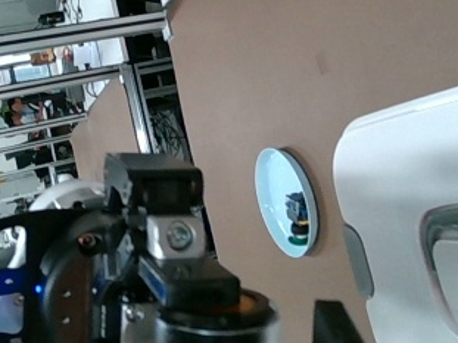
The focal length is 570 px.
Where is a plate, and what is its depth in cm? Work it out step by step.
Location: (283, 190)
Opposite edges: (269, 149), (304, 253)
Size in the image = √((304 − 269)² + (253 − 149)²) = 110 px
Actual size ≈ 18.1 cm
Distance from the camera = focal length × actual size ÷ size in the image = 570 × 18.1 ÷ 110 = 93.8 cm
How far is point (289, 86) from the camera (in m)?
0.90
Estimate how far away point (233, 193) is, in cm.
123.5
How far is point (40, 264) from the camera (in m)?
0.31
